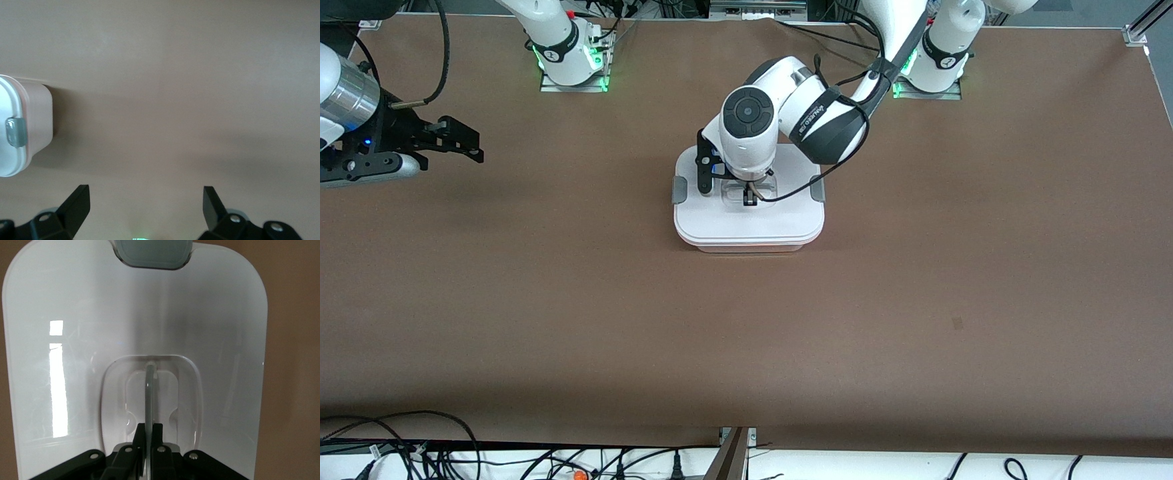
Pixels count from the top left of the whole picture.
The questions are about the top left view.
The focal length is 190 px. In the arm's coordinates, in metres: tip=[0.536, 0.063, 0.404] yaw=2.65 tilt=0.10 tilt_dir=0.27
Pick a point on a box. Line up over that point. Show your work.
Box: at (30, 124)
Going straight down, the gripper lands at: (166, 115)
Gap right in the picture ≈ -0.315 m
Gap up in the picture ≈ 0.000 m
Picture right, in the arm's axes = (cos(yaw), sin(yaw)) = (cos(2.65), sin(2.65)) = (-0.882, 0.472)
Picture up, in the arm's axes = (-sin(yaw), cos(yaw)) = (-0.472, -0.882)
Move = gap right × picture right + gap up × picture up = -0.315 × (-0.882, 0.472) + 0.000 × (-0.472, -0.882) = (0.278, -0.149) m
Goal = tip + move = (0.536, 0.063) + (0.278, -0.149) = (0.814, -0.086) m
Distance to move = √(0.278² + (-0.149)²) = 0.315 m
Lined up already (within 0.02 m)? 0.315 ≥ 0.02, so no
